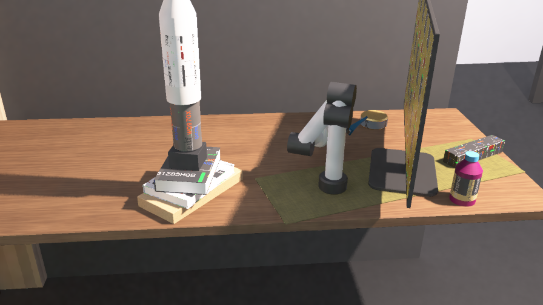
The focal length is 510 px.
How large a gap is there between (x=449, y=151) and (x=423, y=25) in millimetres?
384

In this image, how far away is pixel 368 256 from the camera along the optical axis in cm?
212.0

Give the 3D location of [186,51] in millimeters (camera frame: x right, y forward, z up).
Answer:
(-174, 1040, 208)

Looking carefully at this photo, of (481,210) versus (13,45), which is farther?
(13,45)

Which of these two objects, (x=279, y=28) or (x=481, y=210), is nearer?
(x=481, y=210)

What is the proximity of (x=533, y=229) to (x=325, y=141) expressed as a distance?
1535 millimetres

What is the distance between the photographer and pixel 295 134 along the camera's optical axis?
1.265 metres

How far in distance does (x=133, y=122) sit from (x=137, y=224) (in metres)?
0.561

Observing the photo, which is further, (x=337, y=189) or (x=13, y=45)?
(x=13, y=45)

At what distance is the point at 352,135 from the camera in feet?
5.043

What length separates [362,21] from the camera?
1.649m

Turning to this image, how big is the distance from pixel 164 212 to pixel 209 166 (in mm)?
150

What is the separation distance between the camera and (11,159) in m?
1.378

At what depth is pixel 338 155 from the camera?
1.198 metres

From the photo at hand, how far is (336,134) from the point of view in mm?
1172

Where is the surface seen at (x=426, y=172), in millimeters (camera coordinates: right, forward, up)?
(403, 1316, -53)

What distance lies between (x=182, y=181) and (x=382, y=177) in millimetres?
509

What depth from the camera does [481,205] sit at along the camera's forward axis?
1.205 metres

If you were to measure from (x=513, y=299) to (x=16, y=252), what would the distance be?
6.188 feet

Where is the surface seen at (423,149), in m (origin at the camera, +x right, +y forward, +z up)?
(0.437, 1.453, 0.008)

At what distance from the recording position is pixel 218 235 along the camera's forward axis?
1998mm
